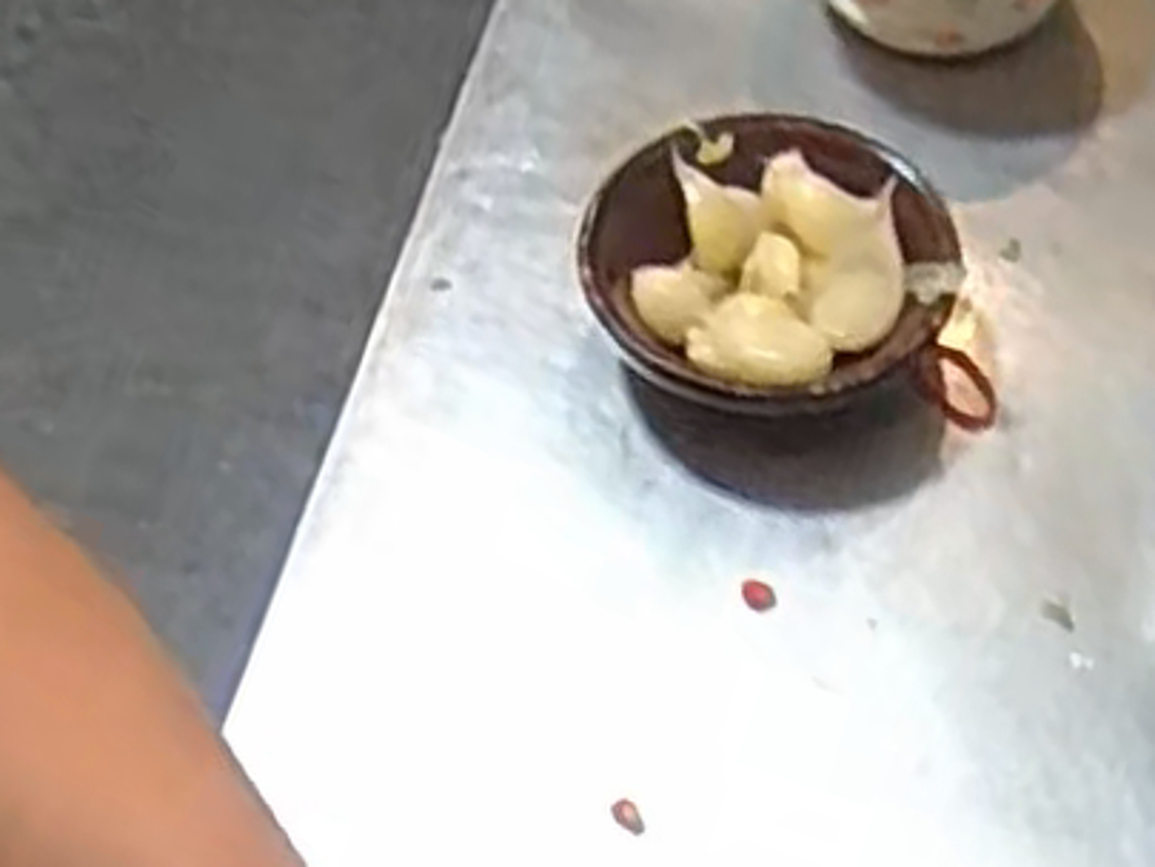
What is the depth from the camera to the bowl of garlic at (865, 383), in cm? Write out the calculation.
Opposite edges: (574, 263), (966, 263)
Real size across the line of sight ~ 12.8 cm
Size in pixels = 966 - 574 = 392 px
Focal length ~ 1870 px
Distance from the camera = focal length * real size / size in pixels = 1870 * 12.8 / 392 = 61.1 cm
